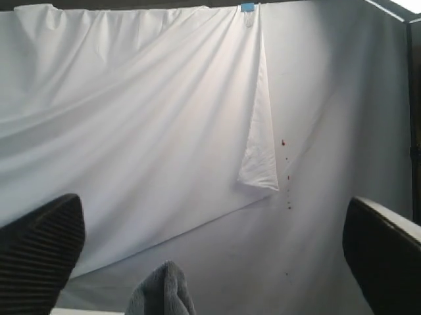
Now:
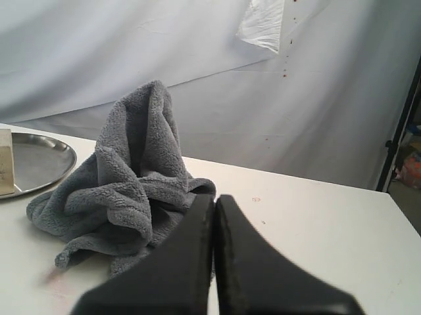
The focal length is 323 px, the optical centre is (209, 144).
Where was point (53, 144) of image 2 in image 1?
out of view
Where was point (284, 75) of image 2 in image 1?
[289, 208]
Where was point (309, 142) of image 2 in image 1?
[330, 272]
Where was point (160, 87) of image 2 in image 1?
[173, 268]
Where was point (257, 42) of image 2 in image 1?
[257, 183]
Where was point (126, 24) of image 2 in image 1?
[139, 184]
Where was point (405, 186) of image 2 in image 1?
out of view
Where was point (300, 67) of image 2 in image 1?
[302, 199]
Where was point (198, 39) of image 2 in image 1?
[204, 187]
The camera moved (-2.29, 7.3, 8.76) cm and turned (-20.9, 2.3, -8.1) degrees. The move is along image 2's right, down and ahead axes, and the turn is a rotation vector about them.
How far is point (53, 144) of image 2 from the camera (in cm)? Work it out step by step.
Same point in image 1: out of view, so can't triangulate
Estimated depth ≈ 66.6 cm
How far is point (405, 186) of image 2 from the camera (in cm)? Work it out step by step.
Same point in image 1: out of view, so can't triangulate
Estimated depth ≈ 264.5 cm
